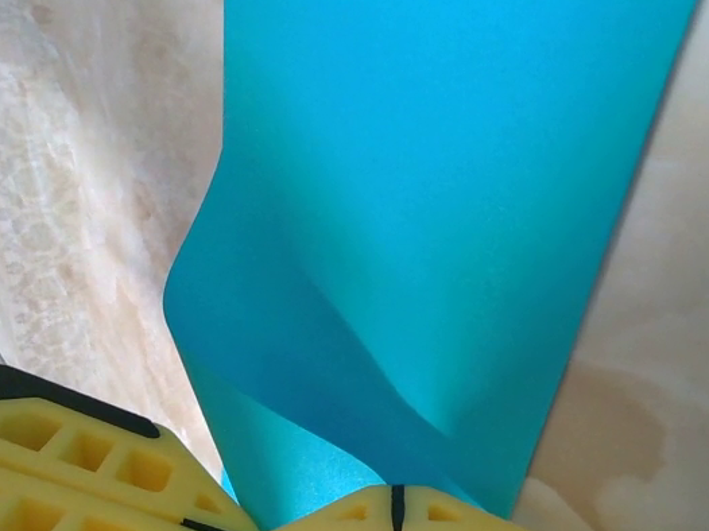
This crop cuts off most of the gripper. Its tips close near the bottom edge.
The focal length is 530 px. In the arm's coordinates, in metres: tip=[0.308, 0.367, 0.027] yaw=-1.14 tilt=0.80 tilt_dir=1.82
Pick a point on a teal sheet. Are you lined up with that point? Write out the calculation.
Teal sheet: pixel (386, 268)
Where the gripper would land if it went straight down: (449, 481)
Gap right in the picture ≈ -0.017 m
Gap up in the picture ≈ 0.040 m
Picture right, in the arm's axes = (cos(yaw), sin(yaw)) = (cos(-1.14), sin(-1.14)) = (0.418, -0.909)
Picture up, in the arm's axes = (-sin(yaw), cos(yaw)) = (0.909, 0.418)
Move = gap right × picture right + gap up × picture up = -0.017 × (0.418, -0.909) + 0.040 × (0.909, 0.418) = (0.029, 0.032) m
New position = tip + move = (0.308, 0.367) + (0.029, 0.032) = (0.337, 0.399) m
Distance to move = √(0.029² + 0.032²) = 0.043 m
Lined up (within 0.02 m)? 0.043 ≥ 0.02, so no
